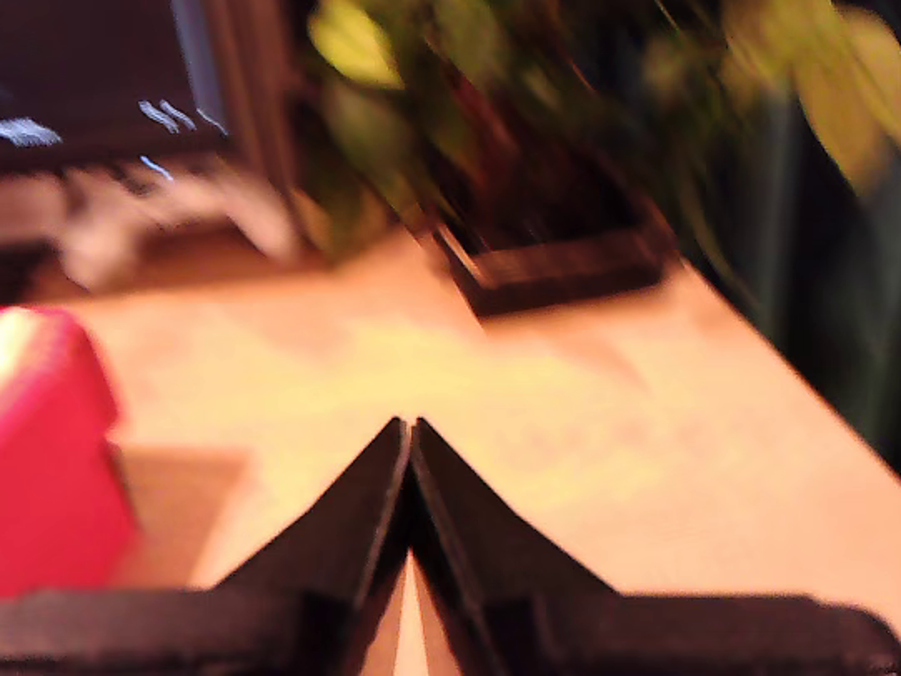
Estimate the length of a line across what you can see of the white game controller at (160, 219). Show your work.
True size ≈ 16.1 cm
Edges: (59, 235), (281, 201)
Size in the image = sqrt((281 - 59)^2 + (235 - 201)^2) = 225 px
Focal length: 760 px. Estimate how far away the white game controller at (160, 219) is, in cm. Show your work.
Distance = focal length * true size / size in the image = 760 * 16.1 / 225 = 54.4 cm
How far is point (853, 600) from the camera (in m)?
0.272
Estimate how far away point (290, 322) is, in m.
0.475
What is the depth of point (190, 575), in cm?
31.4
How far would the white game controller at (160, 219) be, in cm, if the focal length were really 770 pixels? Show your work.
Distance = focal length * true size / size in the image = 770 * 16.1 / 225 = 55.1 cm
